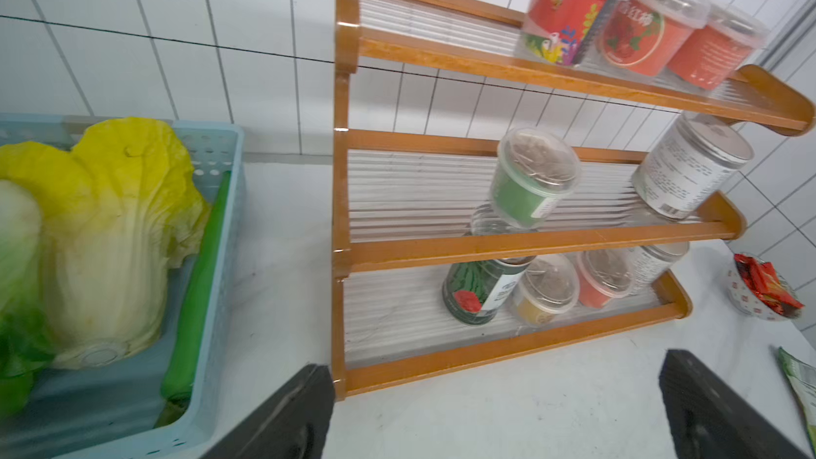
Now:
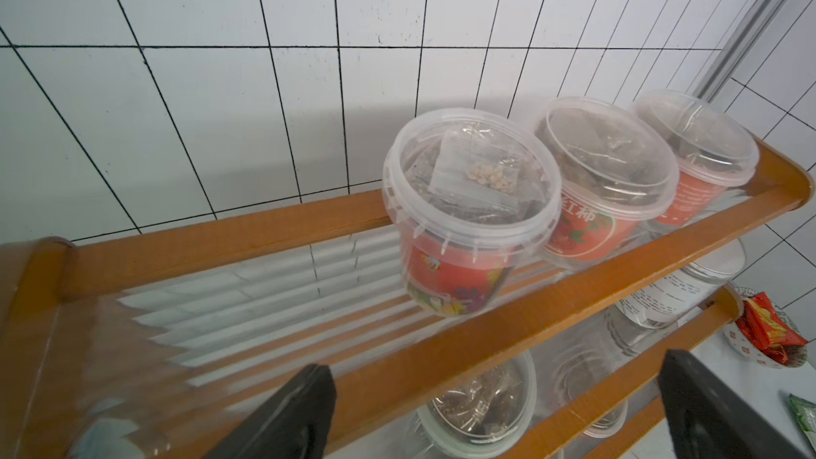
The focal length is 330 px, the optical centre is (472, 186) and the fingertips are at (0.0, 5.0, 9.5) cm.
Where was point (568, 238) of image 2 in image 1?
[628, 46]
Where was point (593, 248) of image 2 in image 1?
[644, 57]
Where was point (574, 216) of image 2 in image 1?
[636, 22]
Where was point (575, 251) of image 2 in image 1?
[630, 59]
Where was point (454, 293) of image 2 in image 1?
[561, 33]
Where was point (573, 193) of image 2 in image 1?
out of view
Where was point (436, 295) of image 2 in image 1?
[548, 36]
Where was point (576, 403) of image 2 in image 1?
[601, 229]
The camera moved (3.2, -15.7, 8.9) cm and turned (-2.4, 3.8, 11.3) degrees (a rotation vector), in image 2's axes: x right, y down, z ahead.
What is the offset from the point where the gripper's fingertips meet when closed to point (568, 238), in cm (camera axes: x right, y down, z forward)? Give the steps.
In image 1: (628, 46)
Lens distortion: small
Corrected for the turn = (628, 46) rotated by (2.4, -3.8, -11.3) degrees = (574, 8)
Disparity in y = 8 - 238 = -230 px
Pixels from centre = 8 - 186 = -178 px
Depth = (focal length × move down - pixels from centre × move ahead) / disparity = (330 × (-15.7) - (-178) × 8.9) / (-230) = (-5181 - (-1584.2)) / (-230) = -3596.8 / (-230) = 15.6 cm
Right of the camera ≈ 4.6 cm
Down from the camera ≈ 2.3 cm
From the fingertips = (right, down, depth) - fingertips = (4.6, 2.3, 15.6) - (0.0, 5.0, 9.5) = (4.6, -2.7, 6.1) cm
Would the fingertips close on that exact spot? no
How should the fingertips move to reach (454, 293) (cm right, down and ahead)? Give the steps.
In image 1: (561, 33)
Lens distortion: small, but non-square pixels can throw off triangulation
Depth ≈ 13.5 cm
Right of the camera ≈ -0.7 cm
Down from the camera ≈ 4.1 cm
From the fingertips = (right, down, depth) - fingertips = (-0.7, 4.1, 13.5) - (0.0, 5.0, 9.5) = (-0.7, -0.9, 4.0) cm
Would the fingertips close on that exact spot? no
